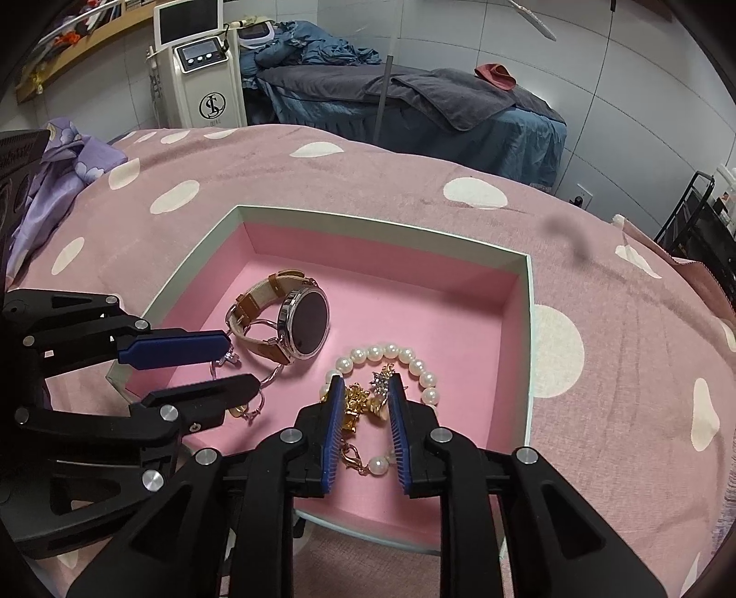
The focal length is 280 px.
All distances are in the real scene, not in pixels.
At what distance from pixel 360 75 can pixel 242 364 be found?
3.449 feet

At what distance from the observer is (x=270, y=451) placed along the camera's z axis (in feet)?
0.226

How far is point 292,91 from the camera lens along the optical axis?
99.0 centimetres

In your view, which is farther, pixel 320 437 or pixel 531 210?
pixel 531 210

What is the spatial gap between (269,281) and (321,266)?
42 millimetres

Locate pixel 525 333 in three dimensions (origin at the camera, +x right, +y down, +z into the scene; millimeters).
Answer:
(73, 11, 115)

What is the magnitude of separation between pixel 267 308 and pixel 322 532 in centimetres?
13.9

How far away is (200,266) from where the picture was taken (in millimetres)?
159

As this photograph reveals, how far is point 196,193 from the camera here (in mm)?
266

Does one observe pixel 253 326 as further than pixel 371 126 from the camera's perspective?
No

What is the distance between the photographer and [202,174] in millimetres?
291

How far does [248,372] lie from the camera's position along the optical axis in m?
0.154

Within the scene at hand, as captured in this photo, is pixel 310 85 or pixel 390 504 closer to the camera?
pixel 390 504

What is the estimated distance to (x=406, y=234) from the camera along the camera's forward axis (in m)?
0.157

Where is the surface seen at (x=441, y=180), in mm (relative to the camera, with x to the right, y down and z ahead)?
(79, -139, 274)

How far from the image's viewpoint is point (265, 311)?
17.9 cm

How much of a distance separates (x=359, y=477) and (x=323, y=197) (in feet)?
0.747

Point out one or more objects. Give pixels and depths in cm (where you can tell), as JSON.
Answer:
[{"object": "gold charms", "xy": [356, 399], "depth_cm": 13.9}, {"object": "machine", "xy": [203, 68]}]
